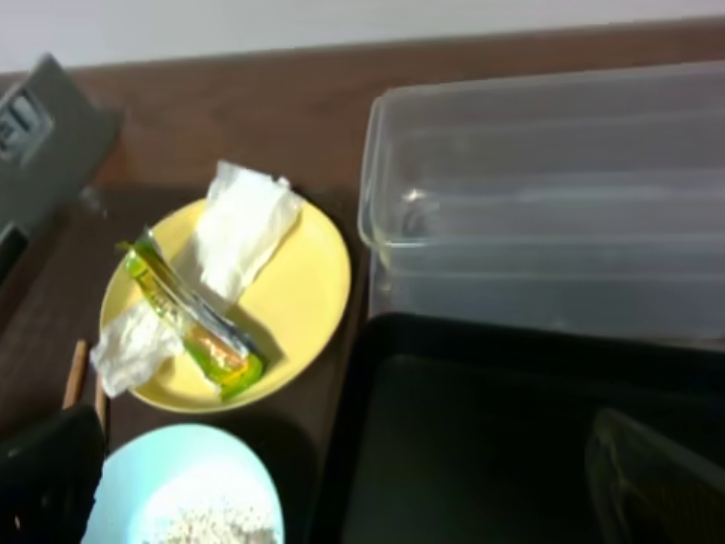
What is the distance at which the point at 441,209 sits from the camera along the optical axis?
384 millimetres

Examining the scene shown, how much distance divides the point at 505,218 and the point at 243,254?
19.7 centimetres

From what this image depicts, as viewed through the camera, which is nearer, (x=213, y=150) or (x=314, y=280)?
(x=314, y=280)

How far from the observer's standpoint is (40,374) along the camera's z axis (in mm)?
350

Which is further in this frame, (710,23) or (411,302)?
(710,23)

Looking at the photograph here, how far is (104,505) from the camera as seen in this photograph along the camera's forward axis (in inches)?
10.39

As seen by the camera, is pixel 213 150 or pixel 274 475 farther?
pixel 213 150

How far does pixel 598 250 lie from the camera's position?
23.9 centimetres

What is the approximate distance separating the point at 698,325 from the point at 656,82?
0.478 feet

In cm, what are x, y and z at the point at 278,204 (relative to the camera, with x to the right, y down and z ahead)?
(-6.4, -5.1, 36.7)

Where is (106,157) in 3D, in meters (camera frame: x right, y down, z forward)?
(-0.265, -0.118, 0.491)

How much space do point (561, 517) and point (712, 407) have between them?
108 millimetres

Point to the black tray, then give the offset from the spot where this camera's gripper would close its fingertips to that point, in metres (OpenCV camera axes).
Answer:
[494, 438], offset (0.081, 0.062, 0.191)

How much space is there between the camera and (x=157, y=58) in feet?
1.903

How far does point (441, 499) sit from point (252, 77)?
45.6 cm

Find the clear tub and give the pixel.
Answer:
[601,197]

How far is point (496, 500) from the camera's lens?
267 millimetres

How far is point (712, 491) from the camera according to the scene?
6.7 centimetres

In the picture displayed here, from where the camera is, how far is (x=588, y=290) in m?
0.272
